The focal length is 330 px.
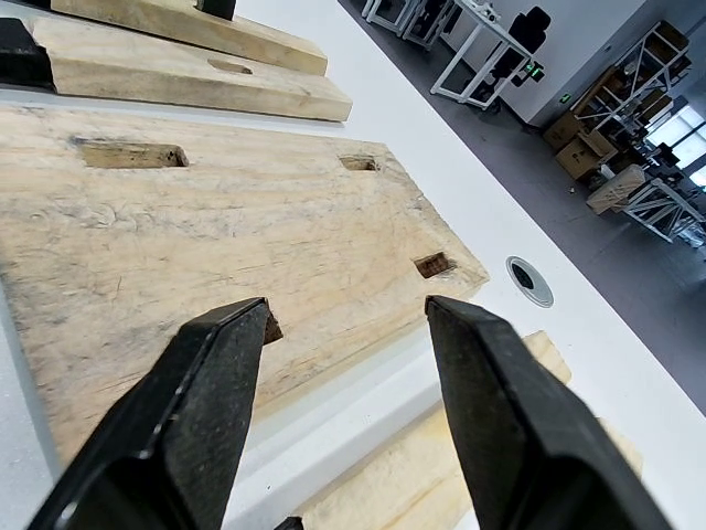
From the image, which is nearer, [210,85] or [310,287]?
[310,287]

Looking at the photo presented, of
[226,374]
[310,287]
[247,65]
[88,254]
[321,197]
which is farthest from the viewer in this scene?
[247,65]

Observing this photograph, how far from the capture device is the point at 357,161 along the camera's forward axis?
0.235m

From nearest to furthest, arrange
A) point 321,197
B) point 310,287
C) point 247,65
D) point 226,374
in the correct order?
1. point 226,374
2. point 310,287
3. point 321,197
4. point 247,65

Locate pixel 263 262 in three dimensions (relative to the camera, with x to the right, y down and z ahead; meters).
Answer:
(-0.035, -0.010, 0.138)

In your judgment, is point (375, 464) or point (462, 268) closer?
point (375, 464)

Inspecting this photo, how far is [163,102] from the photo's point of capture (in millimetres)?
195

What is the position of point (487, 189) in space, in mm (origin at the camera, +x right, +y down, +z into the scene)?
(164, -115, 397)

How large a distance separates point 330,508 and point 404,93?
0.477 metres

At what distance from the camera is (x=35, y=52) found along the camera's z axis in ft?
0.475

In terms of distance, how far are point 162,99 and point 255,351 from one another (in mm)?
180

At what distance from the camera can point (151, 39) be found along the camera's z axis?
194 millimetres

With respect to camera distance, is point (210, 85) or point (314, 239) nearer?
point (314, 239)

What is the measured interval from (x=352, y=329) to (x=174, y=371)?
0.087 m

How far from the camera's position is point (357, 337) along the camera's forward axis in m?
0.140

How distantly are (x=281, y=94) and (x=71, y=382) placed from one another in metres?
0.226

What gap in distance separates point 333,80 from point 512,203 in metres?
0.253

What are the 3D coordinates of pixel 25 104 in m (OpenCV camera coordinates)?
(-0.149, -0.084, 0.152)

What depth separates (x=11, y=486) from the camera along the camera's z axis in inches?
3.48

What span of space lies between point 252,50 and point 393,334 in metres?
0.267

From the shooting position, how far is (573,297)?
34.7 centimetres

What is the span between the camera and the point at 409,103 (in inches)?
17.01

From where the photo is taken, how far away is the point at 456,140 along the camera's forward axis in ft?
1.449
